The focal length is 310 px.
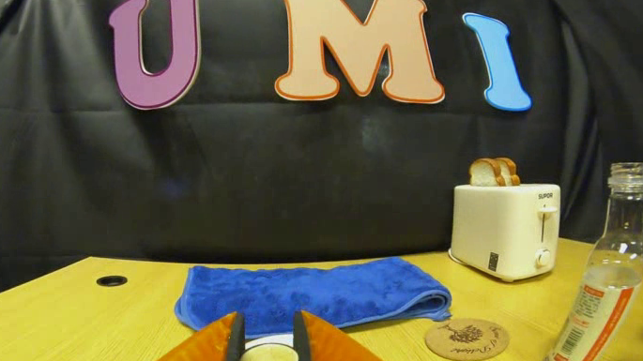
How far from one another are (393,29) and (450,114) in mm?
231

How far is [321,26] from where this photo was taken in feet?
1.706

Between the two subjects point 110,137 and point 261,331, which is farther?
point 110,137

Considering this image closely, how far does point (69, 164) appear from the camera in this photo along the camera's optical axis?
0.462 m

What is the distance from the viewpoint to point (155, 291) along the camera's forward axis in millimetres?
373

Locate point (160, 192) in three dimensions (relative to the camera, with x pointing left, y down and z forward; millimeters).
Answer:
(305, 25, 519)

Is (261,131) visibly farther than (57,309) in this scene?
Yes

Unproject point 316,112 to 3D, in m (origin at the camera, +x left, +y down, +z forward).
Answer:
(0.007, -0.138, 0.537)

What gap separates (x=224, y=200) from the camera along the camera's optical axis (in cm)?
53.9

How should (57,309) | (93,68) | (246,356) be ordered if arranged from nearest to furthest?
(246,356) < (57,309) < (93,68)

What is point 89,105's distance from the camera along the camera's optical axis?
0.466 meters

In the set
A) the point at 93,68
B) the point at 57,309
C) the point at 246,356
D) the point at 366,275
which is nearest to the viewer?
the point at 246,356

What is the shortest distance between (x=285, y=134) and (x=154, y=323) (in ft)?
1.326

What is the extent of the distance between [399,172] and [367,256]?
0.202m

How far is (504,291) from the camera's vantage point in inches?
13.94

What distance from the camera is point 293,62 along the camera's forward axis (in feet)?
1.691

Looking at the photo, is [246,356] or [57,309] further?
[57,309]

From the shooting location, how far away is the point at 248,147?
529mm

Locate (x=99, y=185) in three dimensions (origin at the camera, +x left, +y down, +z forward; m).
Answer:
(0.438, 0.008, 0.489)

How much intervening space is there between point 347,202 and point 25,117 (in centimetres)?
69.2

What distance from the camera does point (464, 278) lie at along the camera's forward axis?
1.451 ft

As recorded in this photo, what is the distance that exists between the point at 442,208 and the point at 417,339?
38.5 cm

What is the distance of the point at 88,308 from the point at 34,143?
42.1cm
